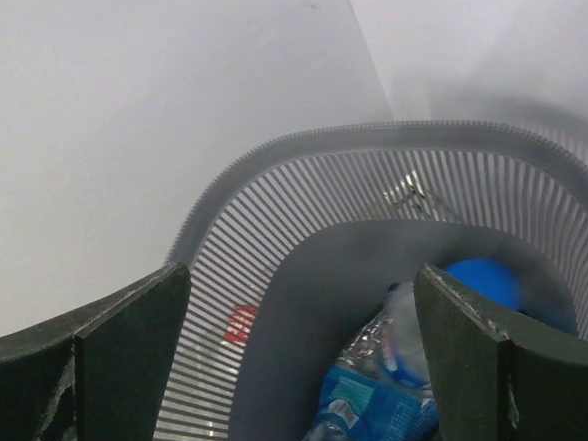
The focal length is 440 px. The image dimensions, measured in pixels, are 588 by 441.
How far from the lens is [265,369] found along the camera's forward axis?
1.163 ft

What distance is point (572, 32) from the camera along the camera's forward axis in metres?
0.199

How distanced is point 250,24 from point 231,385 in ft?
0.974

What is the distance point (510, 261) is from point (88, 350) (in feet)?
0.969

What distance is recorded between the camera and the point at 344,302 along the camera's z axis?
1.313 ft

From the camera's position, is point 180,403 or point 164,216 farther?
point 164,216

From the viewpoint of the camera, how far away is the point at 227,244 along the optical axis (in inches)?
12.28

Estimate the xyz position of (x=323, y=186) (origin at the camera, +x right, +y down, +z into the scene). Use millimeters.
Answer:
(22, -25, 315)

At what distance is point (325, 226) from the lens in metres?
0.342

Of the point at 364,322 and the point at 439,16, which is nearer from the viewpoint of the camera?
the point at 439,16

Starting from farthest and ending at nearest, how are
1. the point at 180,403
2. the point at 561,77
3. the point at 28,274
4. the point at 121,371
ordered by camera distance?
the point at 28,274
the point at 180,403
the point at 561,77
the point at 121,371

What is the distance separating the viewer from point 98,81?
14.02 inches

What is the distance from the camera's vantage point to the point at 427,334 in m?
0.131

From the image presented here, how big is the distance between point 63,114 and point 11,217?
111 mm

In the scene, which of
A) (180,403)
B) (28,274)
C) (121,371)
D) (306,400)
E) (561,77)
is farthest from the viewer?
(28,274)

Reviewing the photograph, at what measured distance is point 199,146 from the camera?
43.4cm

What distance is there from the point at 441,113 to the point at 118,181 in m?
0.309

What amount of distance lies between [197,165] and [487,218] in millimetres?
282

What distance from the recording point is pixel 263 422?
0.344m

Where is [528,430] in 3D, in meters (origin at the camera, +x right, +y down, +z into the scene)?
(0.038, 0.034, 0.068)

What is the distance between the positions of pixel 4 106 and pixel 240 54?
0.190 meters

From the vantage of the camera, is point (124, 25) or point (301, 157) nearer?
point (301, 157)

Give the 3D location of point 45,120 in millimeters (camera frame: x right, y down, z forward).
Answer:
(-199, -80, 357)
